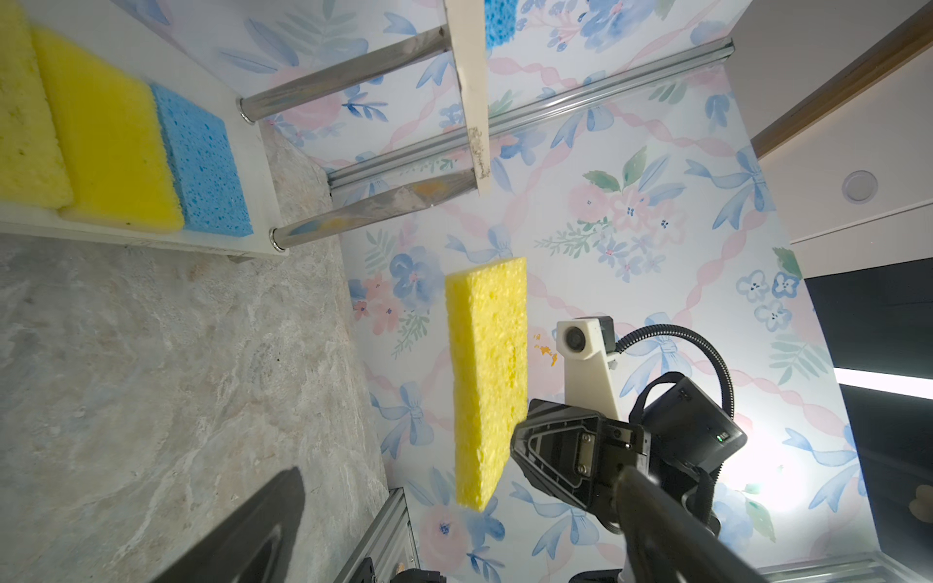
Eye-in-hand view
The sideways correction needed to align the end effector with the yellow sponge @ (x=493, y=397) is two centimetres right.
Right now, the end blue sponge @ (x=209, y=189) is thirty-six centimetres from the gripper tips.
